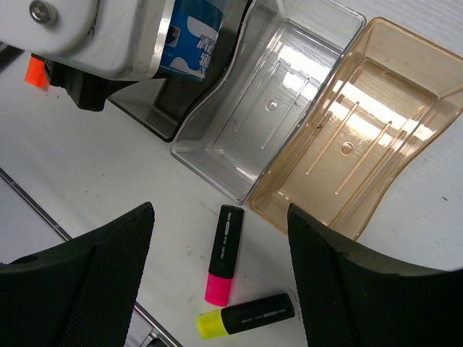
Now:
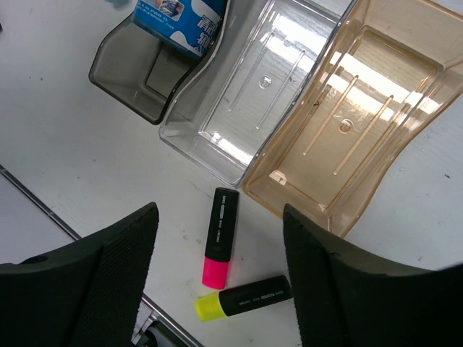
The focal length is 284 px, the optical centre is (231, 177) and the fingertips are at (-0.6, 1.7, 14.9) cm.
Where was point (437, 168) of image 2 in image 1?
[435, 190]
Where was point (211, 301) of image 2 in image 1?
[213, 319]
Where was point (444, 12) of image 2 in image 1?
[436, 49]
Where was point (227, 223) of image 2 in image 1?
[232, 240]
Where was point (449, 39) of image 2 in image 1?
[442, 72]
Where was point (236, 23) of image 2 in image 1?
[246, 51]
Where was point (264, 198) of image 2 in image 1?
[268, 214]
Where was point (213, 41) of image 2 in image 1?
[226, 67]
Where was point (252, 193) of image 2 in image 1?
[257, 208]
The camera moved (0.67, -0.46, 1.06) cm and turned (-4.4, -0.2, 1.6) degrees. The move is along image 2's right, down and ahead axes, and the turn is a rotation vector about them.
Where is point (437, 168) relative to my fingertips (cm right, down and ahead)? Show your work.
Match in image 1: (435, 190)
Lens distortion: small
With the camera's turn undone = (435, 190) rotated by (4.4, 0.2, -1.6) degrees = (437, 162)
Disparity in y = 162 - 168 = -6 px, too small to triangulate
Depth by eye: about 22.7 cm
Right of the camera: about 16.7 cm
Down from the camera: about -0.8 cm
From the fingertips = (right, down, depth) - fingertips = (16.7, -0.8, 22.7) - (-0.6, 1.7, 14.9) = (17.3, -2.5, 7.8) cm
Would closing now pinch that exact spot? no
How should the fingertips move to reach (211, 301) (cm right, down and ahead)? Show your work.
Match in image 1: (213, 319)
Lens distortion: small
With the camera's turn undone = (213, 319) rotated by (4.4, 0.2, -1.6) degrees = (218, 293)
Disparity in y = 293 - 301 = -8 px, too small to triangulate
Depth by eye: about 30.0 cm
Right of the camera = (x - centre x) * depth / focal length = (211 - 231) * 30.0 / 284 = -2.1 cm
Down from the camera = (y - centre y) * depth / focal length = (301 - 177) * 30.0 / 284 = 13.1 cm
From the fingertips = (right, down, depth) - fingertips = (-2.1, 13.1, 30.0) - (-0.6, 1.7, 14.9) = (-1.5, 11.4, 15.1) cm
Would closing now pinch that exact spot? no
